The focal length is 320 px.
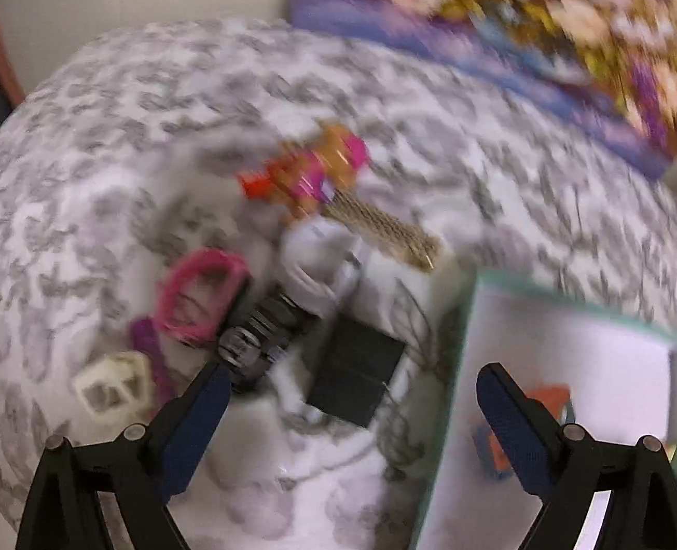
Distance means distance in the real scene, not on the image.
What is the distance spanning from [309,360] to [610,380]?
23.9cm

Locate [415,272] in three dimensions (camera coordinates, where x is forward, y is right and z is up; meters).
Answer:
(0.206, 0.051, 0.002)

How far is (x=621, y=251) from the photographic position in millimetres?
231

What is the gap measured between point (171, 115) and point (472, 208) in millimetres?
295

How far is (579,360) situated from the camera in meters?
0.184

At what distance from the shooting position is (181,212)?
21.4 centimetres

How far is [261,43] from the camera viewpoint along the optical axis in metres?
0.321

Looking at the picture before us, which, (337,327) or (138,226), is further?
(138,226)

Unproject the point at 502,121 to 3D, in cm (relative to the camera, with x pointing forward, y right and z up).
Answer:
(28.3, 17.7, 16.8)

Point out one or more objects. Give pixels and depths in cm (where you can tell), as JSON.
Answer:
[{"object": "watch", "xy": [260, 337], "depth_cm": 15.8}, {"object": "cloth", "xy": [120, 139], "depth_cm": 24.5}, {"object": "black box", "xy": [356, 373], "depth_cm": 15.3}, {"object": "tray", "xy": [467, 337], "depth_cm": 15.9}, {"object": "pink ring", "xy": [200, 300]}]

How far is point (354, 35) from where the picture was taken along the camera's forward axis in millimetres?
328

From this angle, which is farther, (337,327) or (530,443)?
(337,327)

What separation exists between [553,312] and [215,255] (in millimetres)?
236

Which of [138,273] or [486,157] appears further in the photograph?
[486,157]

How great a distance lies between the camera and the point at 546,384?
177mm

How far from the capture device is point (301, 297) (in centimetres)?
17.0

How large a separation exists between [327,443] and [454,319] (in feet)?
0.360

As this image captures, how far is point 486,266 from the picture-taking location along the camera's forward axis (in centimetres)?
21.0
